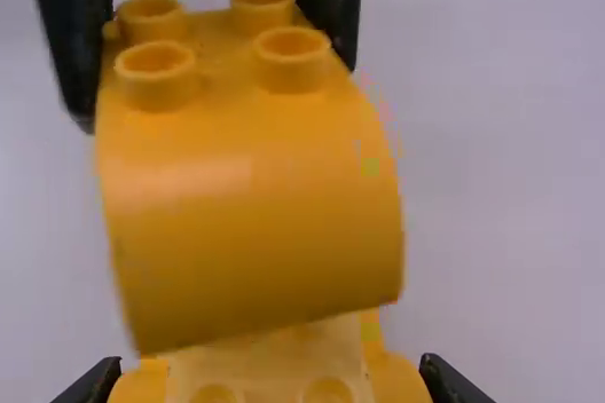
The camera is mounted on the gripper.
<question>Is the curved yellow block at (x=248, y=226) left or right of the gripper, and by how much?</question>
<answer>For the curved yellow block at (x=248, y=226): 0.3 centimeters to the left.</answer>
<question>What vertical jog, in the end effector's frame, puts the fingertips in line with the curved yellow block at (x=248, y=226)?</question>
<answer>Just 4.9 centimeters up.</answer>
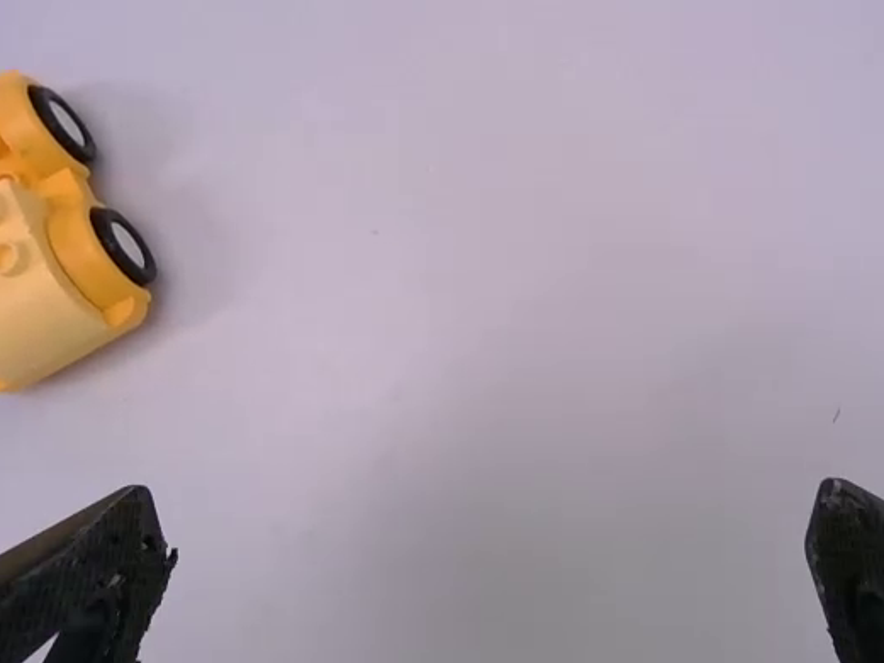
<question>Is the lighter yellow block at (x=14, y=289) left or right of the gripper, and by how much?</question>
<answer>For the lighter yellow block at (x=14, y=289): 12.8 centimeters to the left.</answer>
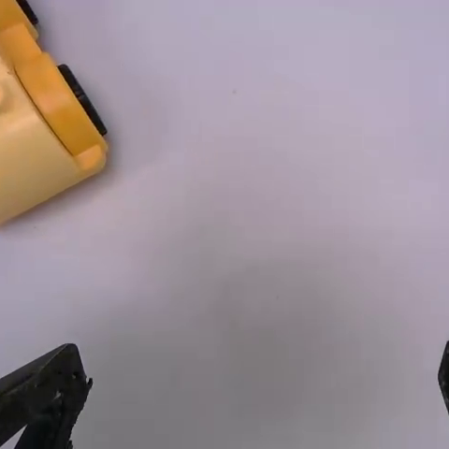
<question>Is the car at (x=25, y=123) left or right of the gripper, and by how much?</question>
<answer>For the car at (x=25, y=123): 7.0 centimeters to the left.</answer>
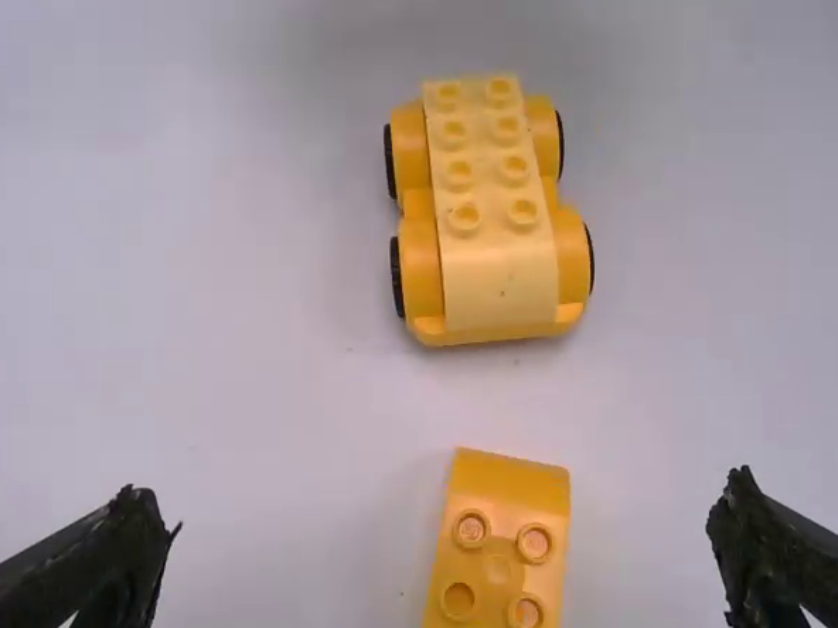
<question>Is the block at (x=497, y=563) left or right of the gripper, and by how much?</question>
<answer>For the block at (x=497, y=563): 1.7 centimeters to the right.</answer>
